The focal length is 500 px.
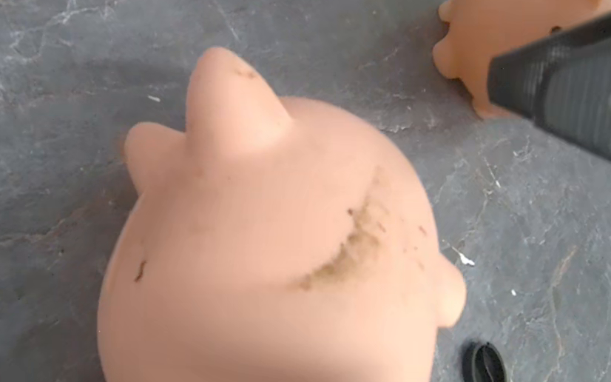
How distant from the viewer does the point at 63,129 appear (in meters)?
0.181

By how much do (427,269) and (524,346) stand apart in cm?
25.8

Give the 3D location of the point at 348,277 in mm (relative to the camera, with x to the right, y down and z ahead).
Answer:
(10, 19, 120)

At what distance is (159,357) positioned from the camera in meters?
0.117

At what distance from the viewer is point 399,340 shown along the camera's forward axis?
0.410ft

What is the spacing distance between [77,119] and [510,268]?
0.309 metres

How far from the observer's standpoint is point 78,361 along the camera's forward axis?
0.163 metres

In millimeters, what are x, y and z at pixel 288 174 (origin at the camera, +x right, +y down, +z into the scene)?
(-5, -4, 126)

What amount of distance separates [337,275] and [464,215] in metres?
0.254

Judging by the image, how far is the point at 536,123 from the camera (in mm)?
130

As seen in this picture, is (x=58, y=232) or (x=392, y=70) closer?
(x=58, y=232)

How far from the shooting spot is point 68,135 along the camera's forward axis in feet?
0.597

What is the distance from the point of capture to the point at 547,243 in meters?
0.422

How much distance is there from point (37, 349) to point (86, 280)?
1.05 inches

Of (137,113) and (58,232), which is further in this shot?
(137,113)

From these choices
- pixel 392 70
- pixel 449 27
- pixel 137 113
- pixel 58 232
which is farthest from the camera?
pixel 449 27

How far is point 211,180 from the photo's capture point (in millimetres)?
123

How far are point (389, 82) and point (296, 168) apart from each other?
22.6cm

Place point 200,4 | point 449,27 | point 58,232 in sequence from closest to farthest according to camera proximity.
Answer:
point 58,232 < point 200,4 < point 449,27

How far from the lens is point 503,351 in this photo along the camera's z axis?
0.338 m

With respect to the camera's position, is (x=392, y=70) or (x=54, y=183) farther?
(x=392, y=70)

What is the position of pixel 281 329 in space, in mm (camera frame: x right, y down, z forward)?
(-6, 30, 114)

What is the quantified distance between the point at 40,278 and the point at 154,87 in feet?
0.298
